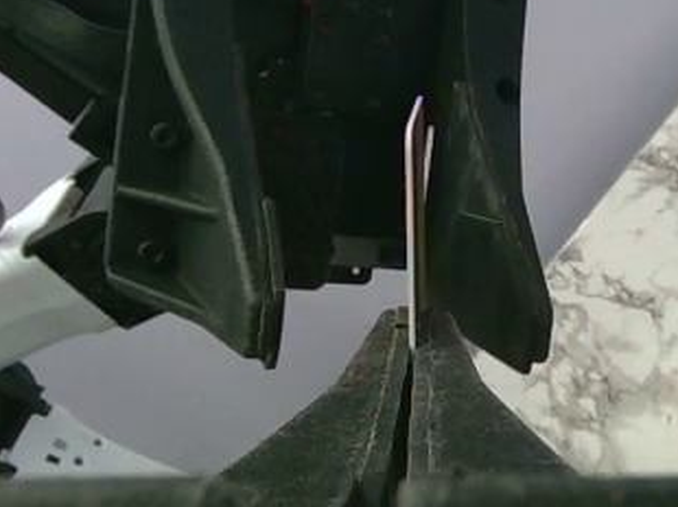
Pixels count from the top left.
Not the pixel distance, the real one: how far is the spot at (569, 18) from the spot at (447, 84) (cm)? ~65.7 cm
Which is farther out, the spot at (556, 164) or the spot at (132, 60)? the spot at (556, 164)
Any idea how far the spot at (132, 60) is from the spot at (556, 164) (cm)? ~70.2 cm
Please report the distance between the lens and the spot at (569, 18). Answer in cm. ~82.4 cm
